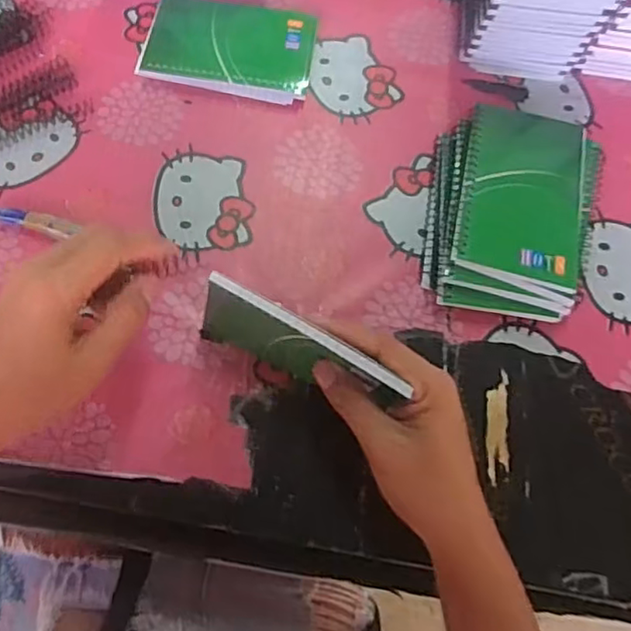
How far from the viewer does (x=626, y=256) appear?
497 mm

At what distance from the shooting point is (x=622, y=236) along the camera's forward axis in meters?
0.501

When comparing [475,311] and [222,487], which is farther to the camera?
[475,311]

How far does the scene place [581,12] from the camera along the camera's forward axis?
0.453m

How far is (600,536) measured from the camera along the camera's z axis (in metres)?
0.451

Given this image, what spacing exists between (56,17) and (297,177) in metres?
0.251

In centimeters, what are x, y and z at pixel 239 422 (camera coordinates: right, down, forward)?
(-5.3, 6.5, 42.9)

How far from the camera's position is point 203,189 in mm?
462

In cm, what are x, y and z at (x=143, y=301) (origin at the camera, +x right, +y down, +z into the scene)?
(-9.5, -1.0, 33.4)

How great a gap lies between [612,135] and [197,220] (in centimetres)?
34.5

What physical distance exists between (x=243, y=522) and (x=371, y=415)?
11.3 centimetres

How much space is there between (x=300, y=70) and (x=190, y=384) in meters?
0.261

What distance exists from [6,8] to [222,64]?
0.201 m

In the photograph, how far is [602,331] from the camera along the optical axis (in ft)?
1.575

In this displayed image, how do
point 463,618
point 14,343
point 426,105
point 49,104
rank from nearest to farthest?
point 14,343
point 463,618
point 49,104
point 426,105

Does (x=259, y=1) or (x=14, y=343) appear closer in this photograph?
(x=14, y=343)

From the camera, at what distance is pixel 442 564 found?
39.0 centimetres

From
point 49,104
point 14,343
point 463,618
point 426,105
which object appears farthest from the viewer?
point 426,105

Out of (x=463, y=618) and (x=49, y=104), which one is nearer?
(x=463, y=618)

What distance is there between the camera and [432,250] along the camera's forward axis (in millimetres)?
470

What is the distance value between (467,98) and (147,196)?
0.907 ft

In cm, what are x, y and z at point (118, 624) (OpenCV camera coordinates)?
(-14.8, 21.6, 49.4)

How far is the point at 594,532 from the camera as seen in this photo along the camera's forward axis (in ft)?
1.481
